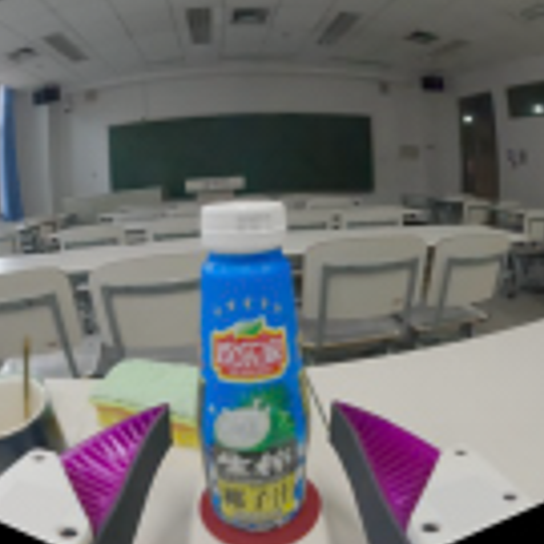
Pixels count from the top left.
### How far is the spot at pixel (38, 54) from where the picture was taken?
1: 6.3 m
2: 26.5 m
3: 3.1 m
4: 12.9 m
3

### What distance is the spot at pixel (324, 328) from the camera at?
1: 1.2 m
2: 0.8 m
1

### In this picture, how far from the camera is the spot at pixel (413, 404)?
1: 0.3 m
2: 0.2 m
1

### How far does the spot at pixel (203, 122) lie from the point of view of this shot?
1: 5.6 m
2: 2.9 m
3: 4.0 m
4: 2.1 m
1

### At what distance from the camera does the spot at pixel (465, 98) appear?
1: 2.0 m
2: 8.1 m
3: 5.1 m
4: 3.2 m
3

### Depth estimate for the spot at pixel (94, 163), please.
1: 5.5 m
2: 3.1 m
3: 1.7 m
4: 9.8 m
1

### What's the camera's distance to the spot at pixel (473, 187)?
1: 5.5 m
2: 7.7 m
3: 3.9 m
1

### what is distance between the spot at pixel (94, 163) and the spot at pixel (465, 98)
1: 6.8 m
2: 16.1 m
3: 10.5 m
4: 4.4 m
1

